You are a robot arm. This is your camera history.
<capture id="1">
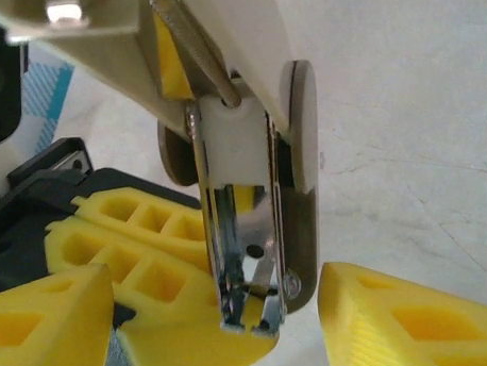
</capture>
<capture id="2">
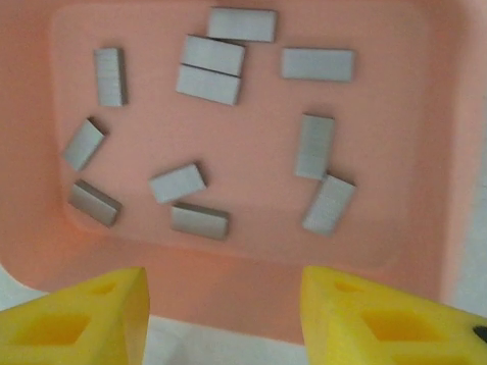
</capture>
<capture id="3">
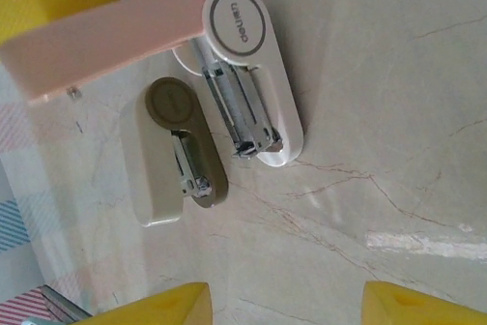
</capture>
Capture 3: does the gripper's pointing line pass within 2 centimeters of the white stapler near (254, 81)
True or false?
false

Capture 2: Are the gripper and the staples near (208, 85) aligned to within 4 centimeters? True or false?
true

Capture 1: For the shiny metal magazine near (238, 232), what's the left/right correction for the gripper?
Estimate: 0.6 centimeters to the right.

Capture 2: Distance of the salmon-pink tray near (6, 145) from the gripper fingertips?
Distance is 12.6 centimeters.

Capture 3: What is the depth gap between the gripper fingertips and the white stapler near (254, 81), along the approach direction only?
Roughly 6.4 centimeters ahead of the tips.

